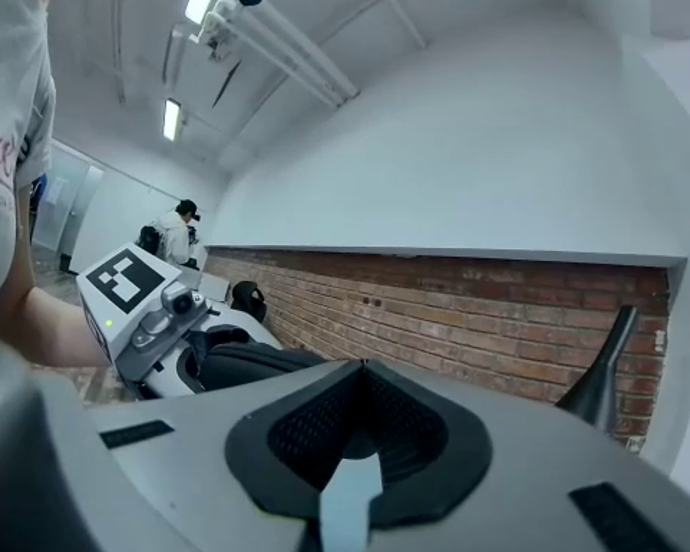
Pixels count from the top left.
Give the depth of the spot at pixel (329, 111) relative to the camera. A rough figure will do. Use a full sentence.
The camera sees the spot at pixel (329, 111) at a depth of 1.77 meters.
How far apart are the spot at pixel (436, 255) and the spot at pixel (258, 195) in real space, point to point? A rough figure will do. Use a full sentence.
Measured in 3D, the distance from the spot at pixel (436, 255) to the spot at pixel (258, 195) is 2.18 meters.
distance from camera to the spot at pixel (273, 386)? A rough figure will do. Use a full sentence.
In this image, the depth of the spot at pixel (273, 386) is roughly 0.08 meters.
Which one is closer to the lens, the spot at pixel (436, 255) or the spot at pixel (258, 195), in this image? Use a full sentence.
In the depth comparison of the spot at pixel (436, 255) and the spot at pixel (258, 195), the closer one is the spot at pixel (436, 255).
How far away from the viewer does the spot at pixel (531, 132) sit? A rough figure will do. Use a full sentence.
From the lens, the spot at pixel (531, 132) is about 0.54 meters away.
Which sits in front relative to the camera, the spot at pixel (409, 307) or the spot at pixel (287, 294)? Use a full sentence.
The spot at pixel (409, 307) and the spot at pixel (287, 294) differ in depth, and the closer of them is the spot at pixel (409, 307).
Say how far the spot at pixel (287, 294) is from the spot at pixel (329, 111). A rough figure will do. Use a full sentence.
A straight line from the spot at pixel (287, 294) to the spot at pixel (329, 111) would be 1.74 meters long.
